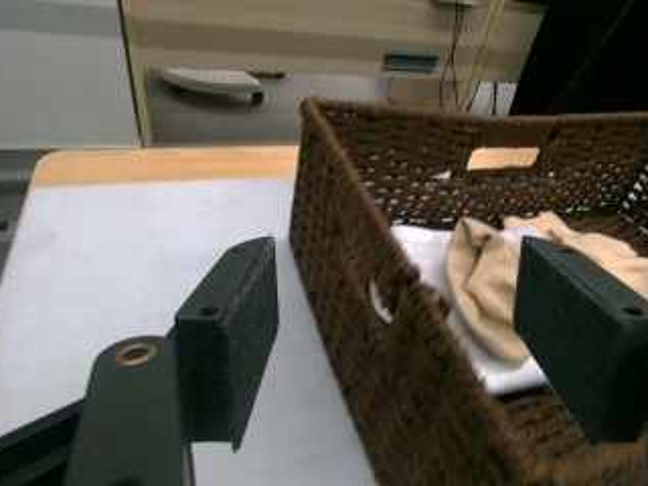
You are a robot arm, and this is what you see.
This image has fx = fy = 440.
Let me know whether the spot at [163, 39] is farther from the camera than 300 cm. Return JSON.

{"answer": false}

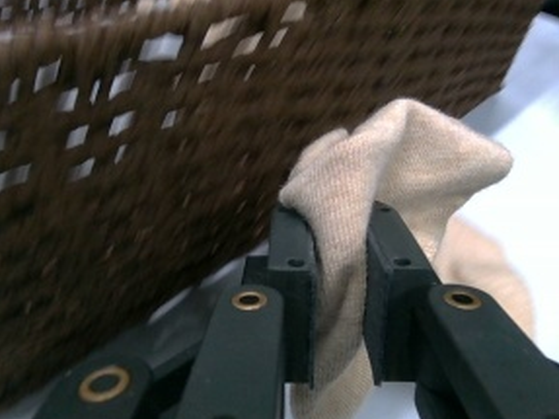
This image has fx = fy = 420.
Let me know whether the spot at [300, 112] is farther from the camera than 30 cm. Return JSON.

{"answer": false}

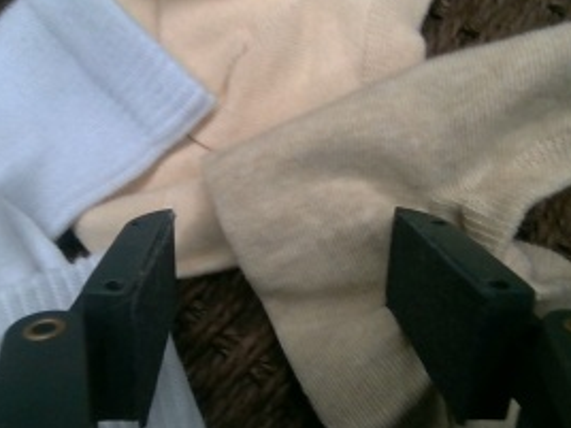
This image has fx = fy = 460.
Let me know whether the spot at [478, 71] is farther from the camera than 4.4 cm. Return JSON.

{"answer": true}

